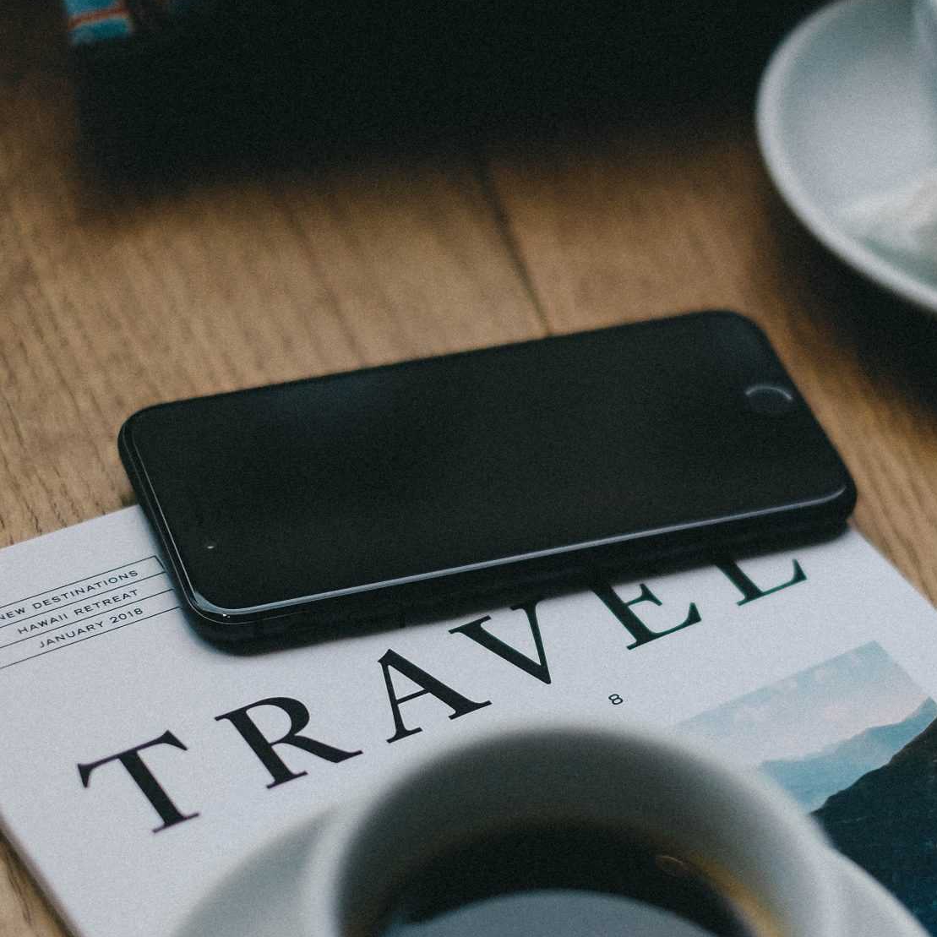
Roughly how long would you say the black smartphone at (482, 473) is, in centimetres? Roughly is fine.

approx. 14cm

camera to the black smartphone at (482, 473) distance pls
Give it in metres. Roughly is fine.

approx. 0.54m

